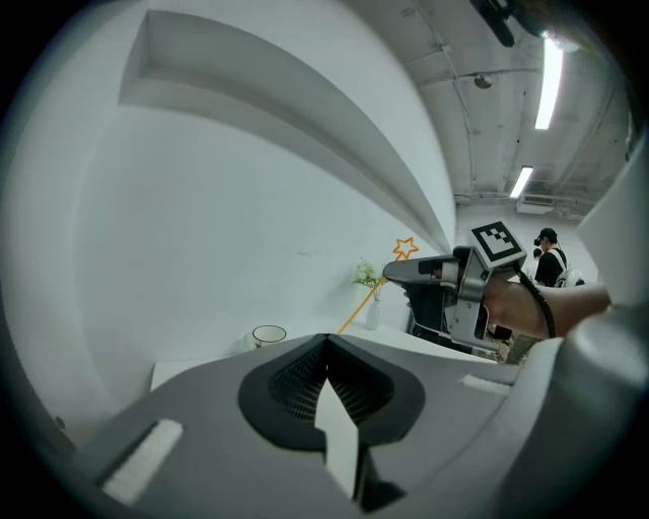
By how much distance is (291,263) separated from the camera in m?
0.431

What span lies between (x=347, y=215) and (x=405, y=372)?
22.11 inches

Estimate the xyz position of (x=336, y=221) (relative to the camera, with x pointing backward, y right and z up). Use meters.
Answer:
(-0.534, 0.041, 0.133)

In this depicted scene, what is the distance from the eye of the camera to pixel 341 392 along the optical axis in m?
0.084

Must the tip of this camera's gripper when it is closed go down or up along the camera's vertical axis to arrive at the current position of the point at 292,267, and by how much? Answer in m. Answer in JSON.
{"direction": "up", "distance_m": 0.029}

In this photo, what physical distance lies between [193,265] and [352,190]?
22.80 inches

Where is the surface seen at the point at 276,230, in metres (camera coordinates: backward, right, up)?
(-0.391, -0.128, 0.075)

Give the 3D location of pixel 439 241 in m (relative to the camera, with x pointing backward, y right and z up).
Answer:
(-2.108, 1.838, 0.273)

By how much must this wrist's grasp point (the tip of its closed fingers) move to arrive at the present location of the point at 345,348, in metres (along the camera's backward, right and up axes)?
(0.024, 0.005, -0.002)

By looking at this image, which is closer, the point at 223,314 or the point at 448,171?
the point at 223,314

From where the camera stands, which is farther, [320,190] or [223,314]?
[320,190]

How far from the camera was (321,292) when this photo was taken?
1.709 feet

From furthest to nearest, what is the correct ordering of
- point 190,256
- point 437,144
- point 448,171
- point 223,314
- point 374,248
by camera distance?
point 448,171 > point 437,144 > point 374,248 > point 223,314 > point 190,256

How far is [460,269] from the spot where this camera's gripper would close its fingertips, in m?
0.172

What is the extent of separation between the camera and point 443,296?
0.179 m

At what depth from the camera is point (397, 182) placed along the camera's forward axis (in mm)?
734

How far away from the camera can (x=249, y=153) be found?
1.028 feet

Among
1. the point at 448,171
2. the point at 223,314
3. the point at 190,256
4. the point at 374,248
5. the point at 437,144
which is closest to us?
the point at 190,256

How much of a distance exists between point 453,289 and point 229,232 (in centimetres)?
42.2

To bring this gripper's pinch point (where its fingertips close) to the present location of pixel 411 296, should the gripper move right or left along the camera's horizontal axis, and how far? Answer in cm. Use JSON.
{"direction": "right", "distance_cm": 12.2}

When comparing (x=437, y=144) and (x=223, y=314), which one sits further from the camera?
(x=437, y=144)

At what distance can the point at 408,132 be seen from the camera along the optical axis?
23.67 inches

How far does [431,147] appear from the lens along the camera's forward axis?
3.481 ft

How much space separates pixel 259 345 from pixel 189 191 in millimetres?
359

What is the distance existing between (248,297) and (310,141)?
505 mm

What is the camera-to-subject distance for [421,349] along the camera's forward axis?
17.97 inches

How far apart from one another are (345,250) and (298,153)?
1.220 feet
